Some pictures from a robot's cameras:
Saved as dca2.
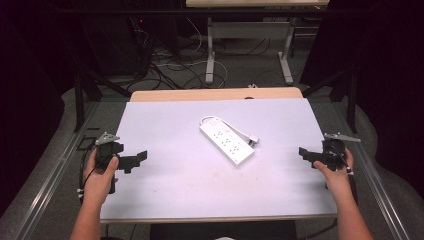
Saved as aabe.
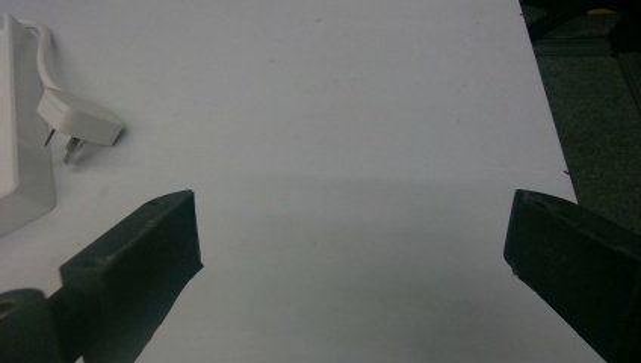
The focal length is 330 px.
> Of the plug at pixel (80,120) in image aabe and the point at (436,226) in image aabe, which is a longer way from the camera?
plug at pixel (80,120) in image aabe
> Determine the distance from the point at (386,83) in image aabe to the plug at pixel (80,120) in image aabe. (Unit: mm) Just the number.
181
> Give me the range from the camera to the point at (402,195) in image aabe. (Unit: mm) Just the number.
163
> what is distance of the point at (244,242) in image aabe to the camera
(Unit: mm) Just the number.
163
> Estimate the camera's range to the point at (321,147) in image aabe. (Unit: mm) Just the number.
185
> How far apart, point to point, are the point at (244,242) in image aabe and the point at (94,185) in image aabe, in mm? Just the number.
108
